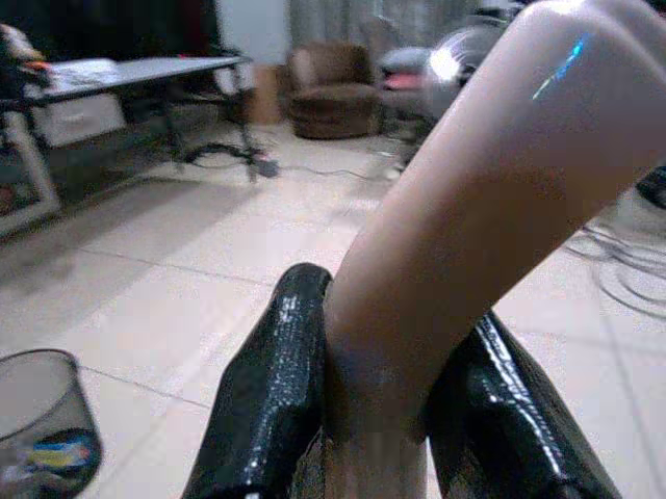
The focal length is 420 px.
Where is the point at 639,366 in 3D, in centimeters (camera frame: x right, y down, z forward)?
(73.5, 29.2, 100.8)

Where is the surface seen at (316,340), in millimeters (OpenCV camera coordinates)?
(-2, 15, 64)

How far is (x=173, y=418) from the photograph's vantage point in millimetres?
953

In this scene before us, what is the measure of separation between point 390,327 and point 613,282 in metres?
1.510

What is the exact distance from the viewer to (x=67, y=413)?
80.8 centimetres

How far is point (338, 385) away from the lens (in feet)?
0.225

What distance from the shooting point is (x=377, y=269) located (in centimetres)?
6.1

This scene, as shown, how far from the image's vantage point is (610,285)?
1.284m

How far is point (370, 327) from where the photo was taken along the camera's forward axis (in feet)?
0.203

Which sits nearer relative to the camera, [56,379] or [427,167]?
[427,167]

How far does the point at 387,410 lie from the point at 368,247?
0.027 metres

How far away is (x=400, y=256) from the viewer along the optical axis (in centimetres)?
5.9

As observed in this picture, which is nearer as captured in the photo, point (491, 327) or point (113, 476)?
point (491, 327)

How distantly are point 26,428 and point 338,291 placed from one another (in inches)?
37.14

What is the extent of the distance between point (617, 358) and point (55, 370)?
50.15 inches

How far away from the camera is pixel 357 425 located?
0.071 m
